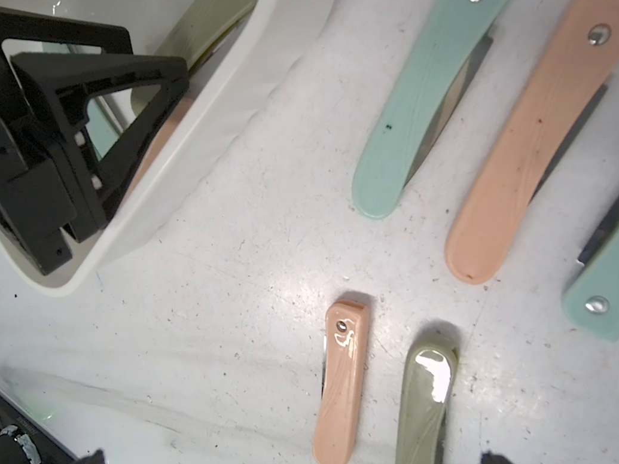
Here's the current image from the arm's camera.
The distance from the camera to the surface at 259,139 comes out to 20.8 cm.
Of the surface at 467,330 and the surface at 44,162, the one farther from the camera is the surface at 467,330.
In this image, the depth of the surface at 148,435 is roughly 32.4 cm.
